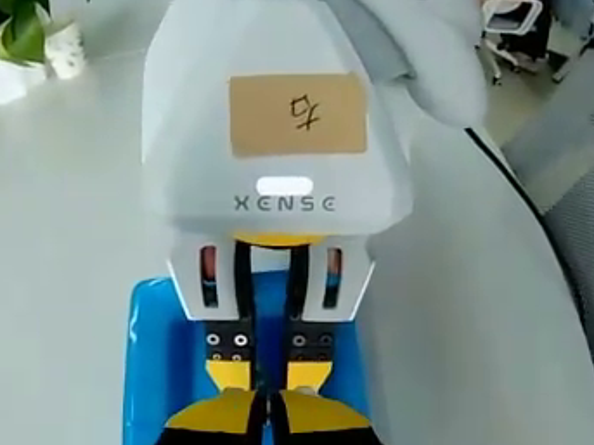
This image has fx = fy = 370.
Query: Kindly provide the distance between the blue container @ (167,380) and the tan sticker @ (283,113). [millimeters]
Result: 195 mm
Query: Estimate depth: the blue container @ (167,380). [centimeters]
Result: 21 cm
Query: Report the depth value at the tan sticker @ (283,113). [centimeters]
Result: 7 cm
